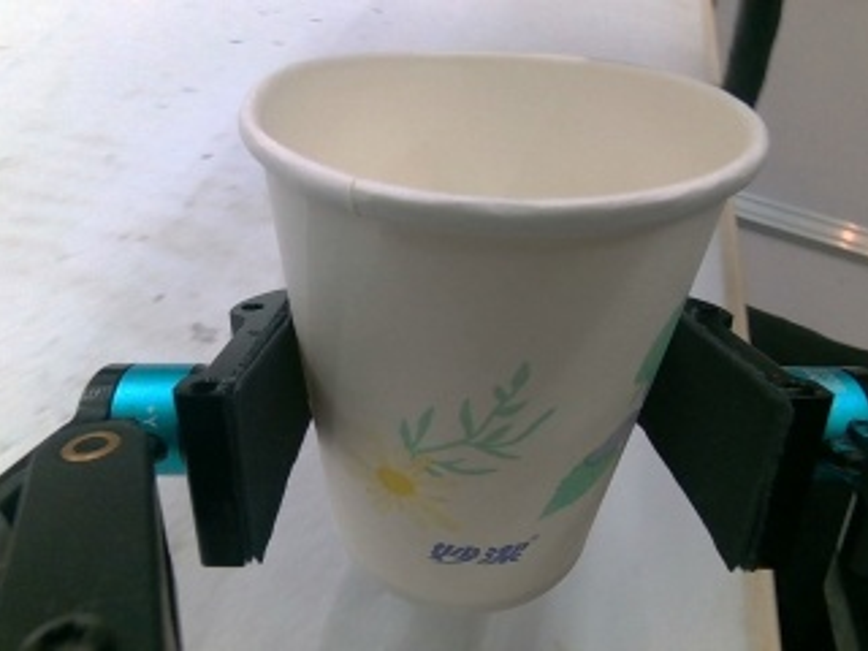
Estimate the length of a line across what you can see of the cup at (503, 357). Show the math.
Real span ≈ 8.9 cm
Edges: (503, 55), (503, 606)
Span in the image = 606 − 55 = 551 px
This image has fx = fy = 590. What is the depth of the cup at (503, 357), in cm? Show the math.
Depth = focal length × real span / span in the image = 590 × 8.9 / 551 = 9.5 cm
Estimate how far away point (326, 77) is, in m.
0.088
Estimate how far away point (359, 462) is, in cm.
8.3
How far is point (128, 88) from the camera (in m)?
0.246
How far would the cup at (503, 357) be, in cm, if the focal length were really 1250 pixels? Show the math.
Depth = focal length × real span / span in the image = 1250 × 8.9 / 551 = 20.2 cm
